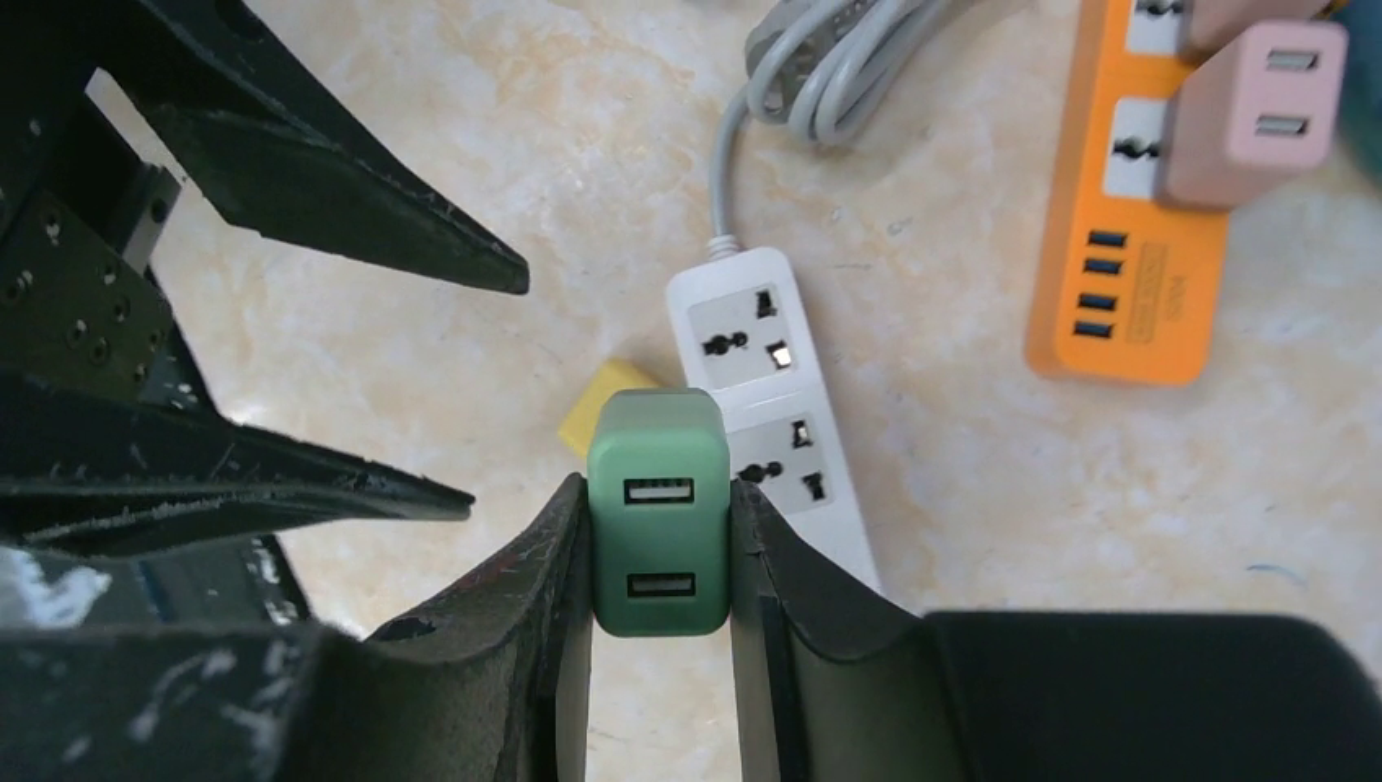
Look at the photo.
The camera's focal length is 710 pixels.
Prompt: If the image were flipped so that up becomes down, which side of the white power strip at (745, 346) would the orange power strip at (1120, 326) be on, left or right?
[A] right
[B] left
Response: A

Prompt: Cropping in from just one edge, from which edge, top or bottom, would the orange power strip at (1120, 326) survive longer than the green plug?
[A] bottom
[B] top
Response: A

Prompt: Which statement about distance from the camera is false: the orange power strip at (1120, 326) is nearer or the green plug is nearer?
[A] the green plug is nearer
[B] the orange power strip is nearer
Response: B

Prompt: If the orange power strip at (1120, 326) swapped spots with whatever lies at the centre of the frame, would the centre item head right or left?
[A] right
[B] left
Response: A

